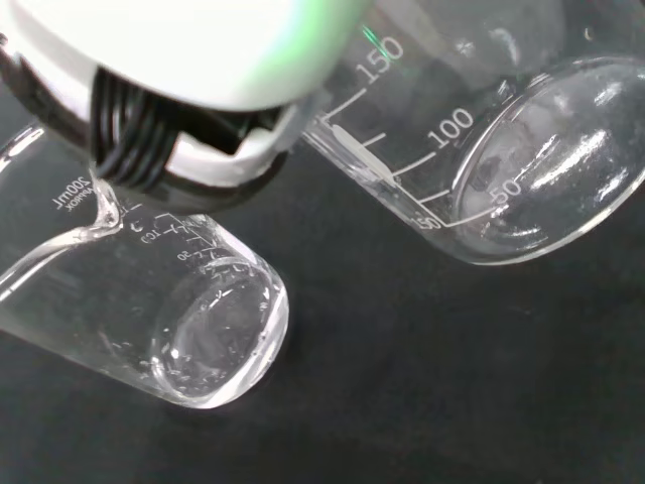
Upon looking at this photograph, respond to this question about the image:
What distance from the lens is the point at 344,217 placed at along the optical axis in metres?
0.245

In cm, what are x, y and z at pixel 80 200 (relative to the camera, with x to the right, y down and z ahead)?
(-8.7, -1.5, 22.0)

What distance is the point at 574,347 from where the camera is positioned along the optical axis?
172 millimetres

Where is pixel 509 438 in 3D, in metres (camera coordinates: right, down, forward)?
(0.050, 0.053, 0.168)

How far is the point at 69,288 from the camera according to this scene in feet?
0.556

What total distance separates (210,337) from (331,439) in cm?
5.2

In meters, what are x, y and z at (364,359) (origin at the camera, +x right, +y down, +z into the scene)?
(0.013, 0.039, 0.205)

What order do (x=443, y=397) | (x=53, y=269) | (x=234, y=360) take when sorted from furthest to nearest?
(x=234, y=360), (x=443, y=397), (x=53, y=269)

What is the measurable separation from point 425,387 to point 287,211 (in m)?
0.106

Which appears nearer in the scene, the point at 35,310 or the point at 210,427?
the point at 35,310

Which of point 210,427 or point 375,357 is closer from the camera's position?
point 375,357

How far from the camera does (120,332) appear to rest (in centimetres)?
18.6

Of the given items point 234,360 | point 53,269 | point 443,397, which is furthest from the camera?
point 234,360

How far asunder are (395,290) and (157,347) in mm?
81

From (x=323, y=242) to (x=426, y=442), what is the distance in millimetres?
92

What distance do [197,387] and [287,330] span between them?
3.8 cm

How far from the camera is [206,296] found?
203 millimetres

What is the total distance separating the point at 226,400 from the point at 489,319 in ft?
0.323

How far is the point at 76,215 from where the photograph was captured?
222mm

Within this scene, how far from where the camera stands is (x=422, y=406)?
18.6 cm

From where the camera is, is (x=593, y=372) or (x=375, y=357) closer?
(x=593, y=372)

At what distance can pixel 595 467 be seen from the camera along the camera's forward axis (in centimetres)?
15.4

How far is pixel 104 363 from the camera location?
0.193 m
